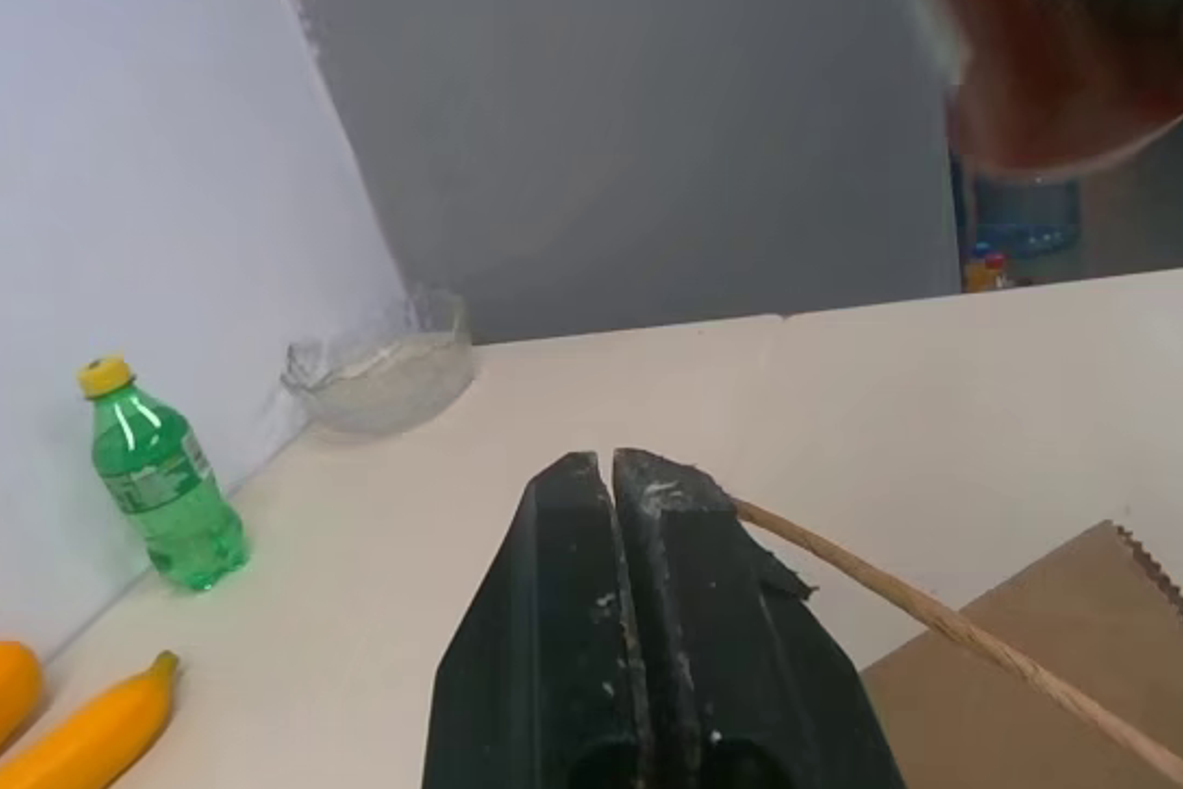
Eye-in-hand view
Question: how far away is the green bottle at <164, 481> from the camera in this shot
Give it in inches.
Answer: Roughly 20.9 inches

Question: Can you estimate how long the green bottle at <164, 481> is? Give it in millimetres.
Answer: Roughly 163 millimetres

